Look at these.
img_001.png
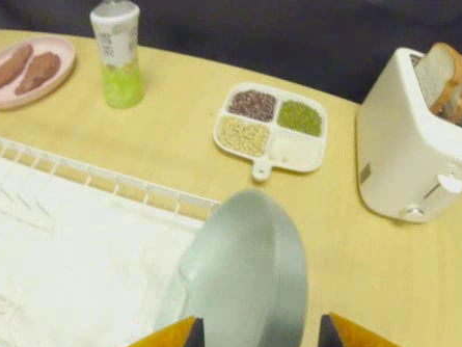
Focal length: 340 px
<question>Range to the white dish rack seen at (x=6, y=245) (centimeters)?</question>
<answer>Roughly 33.9 cm.</answer>
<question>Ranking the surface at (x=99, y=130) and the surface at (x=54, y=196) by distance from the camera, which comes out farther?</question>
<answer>The surface at (x=99, y=130) is deeper.</answer>
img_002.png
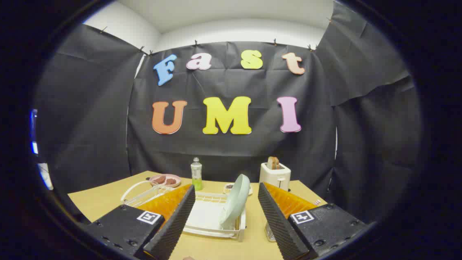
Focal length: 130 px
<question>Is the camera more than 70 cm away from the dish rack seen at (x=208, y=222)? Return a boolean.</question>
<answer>False</answer>
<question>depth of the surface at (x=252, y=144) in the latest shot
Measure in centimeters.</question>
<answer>I'd say 94.3 cm.</answer>
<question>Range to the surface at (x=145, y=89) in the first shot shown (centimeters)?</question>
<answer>About 57.2 cm.</answer>
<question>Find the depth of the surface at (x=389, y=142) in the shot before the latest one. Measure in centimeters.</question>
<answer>38.9 cm from the camera.</answer>
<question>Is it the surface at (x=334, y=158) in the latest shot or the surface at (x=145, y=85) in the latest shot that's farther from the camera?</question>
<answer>The surface at (x=145, y=85) in the latest shot lies farther out.</answer>
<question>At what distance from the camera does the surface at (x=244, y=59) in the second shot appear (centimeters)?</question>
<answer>I'd say 103.6 cm.</answer>
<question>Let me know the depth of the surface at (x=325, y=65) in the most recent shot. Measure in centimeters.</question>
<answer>The surface at (x=325, y=65) in the most recent shot sits about 83.7 cm away.</answer>
